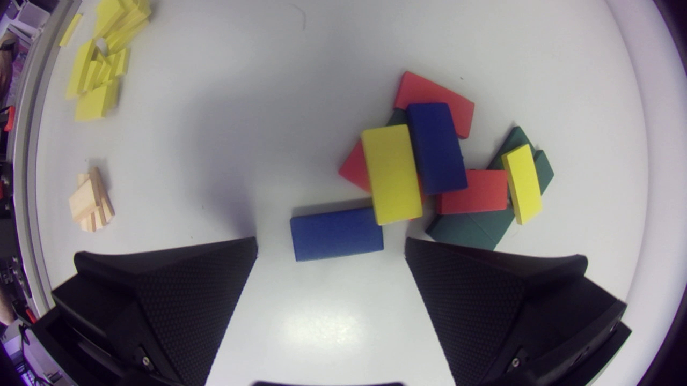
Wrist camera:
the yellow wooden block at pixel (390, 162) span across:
2.1 centimeters
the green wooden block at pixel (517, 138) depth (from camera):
11.2 centimeters
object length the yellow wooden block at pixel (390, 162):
4.1 centimeters
